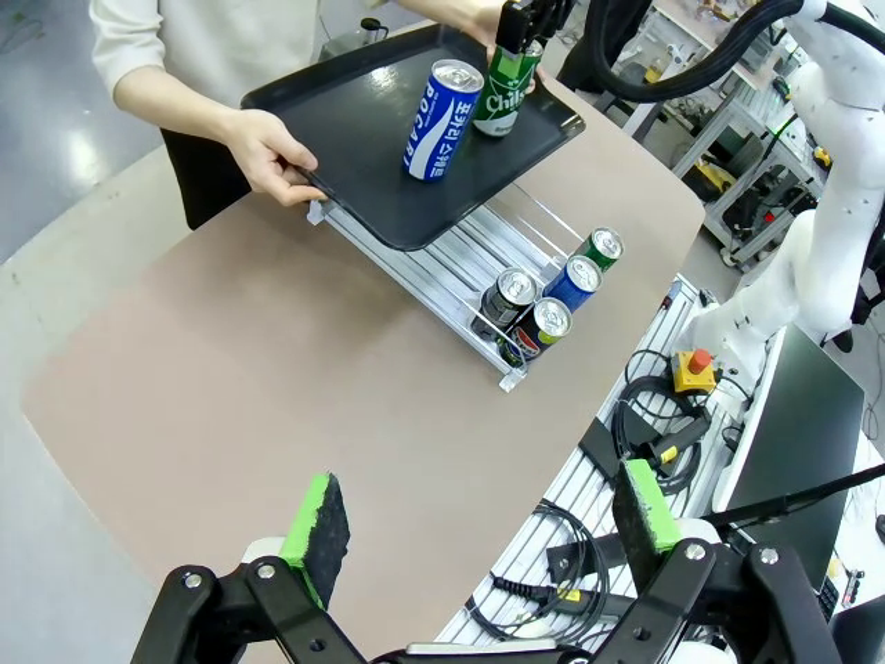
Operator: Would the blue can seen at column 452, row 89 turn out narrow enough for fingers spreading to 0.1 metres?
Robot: Yes
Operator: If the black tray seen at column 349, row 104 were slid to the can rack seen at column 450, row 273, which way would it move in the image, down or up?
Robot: Down
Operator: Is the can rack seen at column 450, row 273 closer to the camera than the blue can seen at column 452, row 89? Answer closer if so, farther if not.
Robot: Farther
